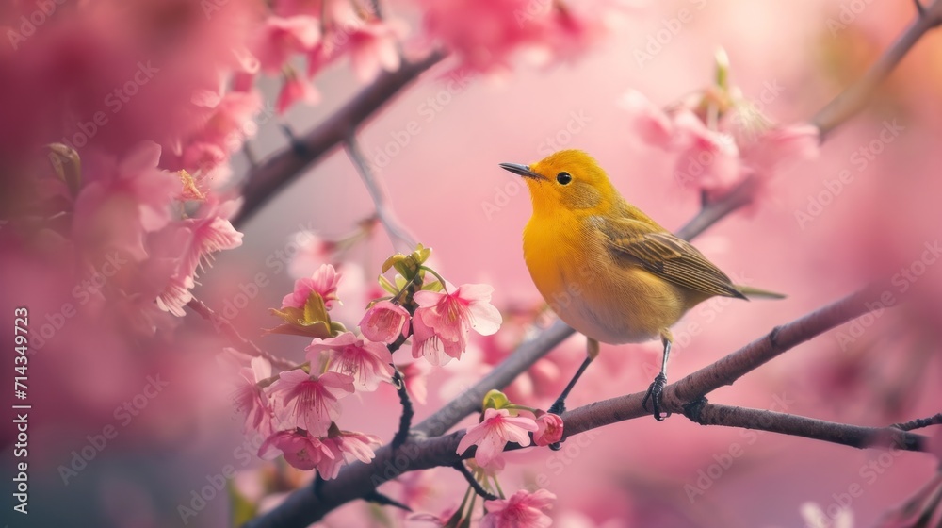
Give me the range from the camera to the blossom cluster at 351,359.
about 35 centimeters
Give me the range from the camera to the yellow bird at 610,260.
about 46 centimeters
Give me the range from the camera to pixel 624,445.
about 63 centimeters
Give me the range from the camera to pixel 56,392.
about 41 centimeters
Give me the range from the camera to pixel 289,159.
about 47 centimeters
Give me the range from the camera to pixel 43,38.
about 37 centimeters
